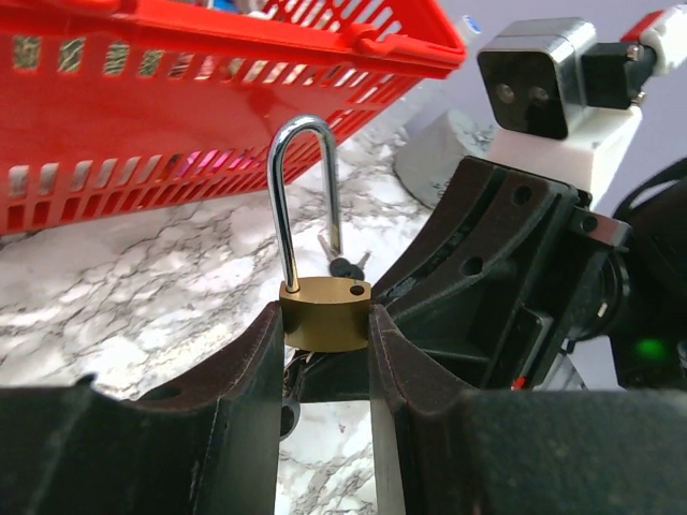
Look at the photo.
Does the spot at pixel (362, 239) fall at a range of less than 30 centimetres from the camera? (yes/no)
no

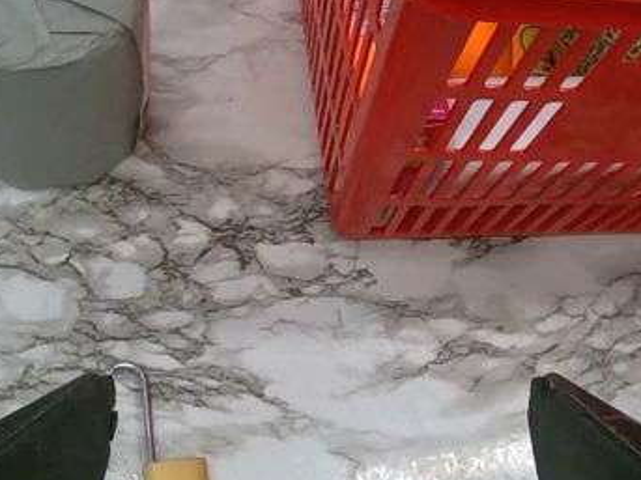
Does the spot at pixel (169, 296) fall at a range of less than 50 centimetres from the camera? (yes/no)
yes

